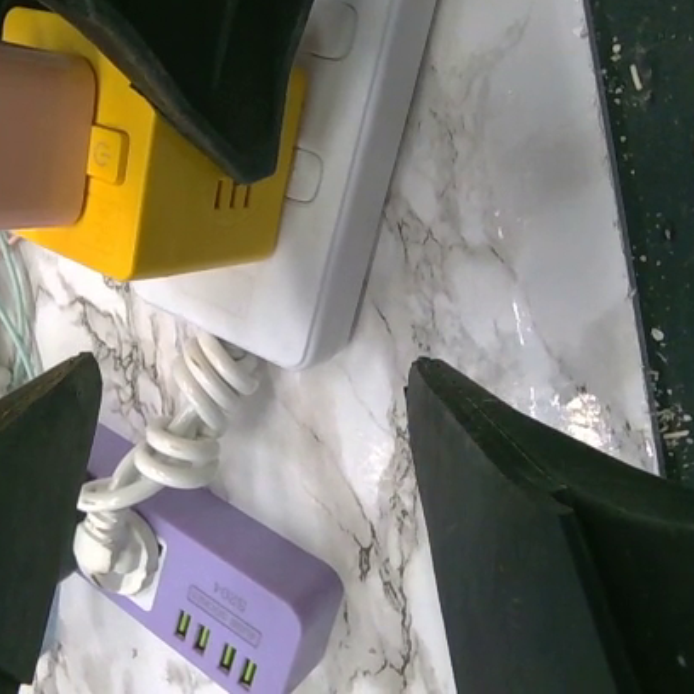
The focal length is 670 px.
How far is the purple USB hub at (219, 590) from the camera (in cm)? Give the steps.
True span: about 7.1 cm
Opposite edges: (164, 556), (323, 655)
Apparent span = sqrt((323 - 164)^2 + (655 - 556)^2) = 187 px
Distance from the camera = focal length * true span / apparent span = 670 * 7.1 / 187 = 25.4 cm
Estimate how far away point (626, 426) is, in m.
0.191
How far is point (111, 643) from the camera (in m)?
0.331
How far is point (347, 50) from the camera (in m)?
0.191
